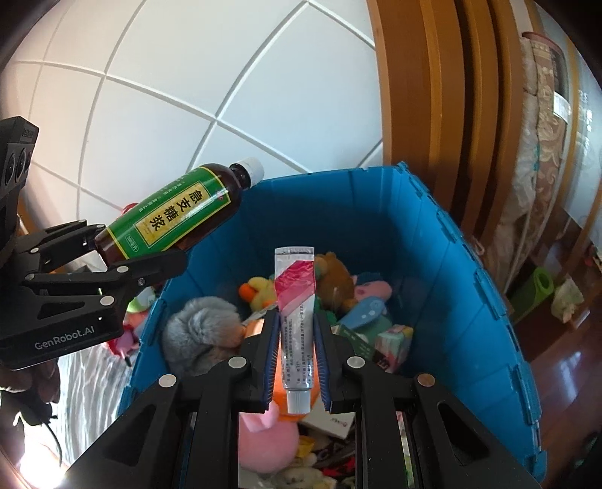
(1) Please tell me the depth of the spot at <221, 135> as seen from the camera. Round it.
Solution: 55 cm.
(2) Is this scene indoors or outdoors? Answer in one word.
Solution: Indoors
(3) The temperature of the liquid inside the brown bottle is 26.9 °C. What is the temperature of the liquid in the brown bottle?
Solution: 26.9 °C
(4) For this image, determine the depth of the blue bin near <433, 241>. Round it.
Solution: 31 cm.
(5) Depth-wise, the spot at <309, 158> or the small boxes near <393, 340>: which comes first?
Solution: The small boxes near <393, 340>.
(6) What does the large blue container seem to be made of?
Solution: Blue plastic
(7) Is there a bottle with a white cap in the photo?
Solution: Yes, there is a brown bottle with a white cap.
(8) Work out whether the spot at <168, 305> or the grey plush toy near <203, 335> is the more distant one.
Solution: The spot at <168, 305>.
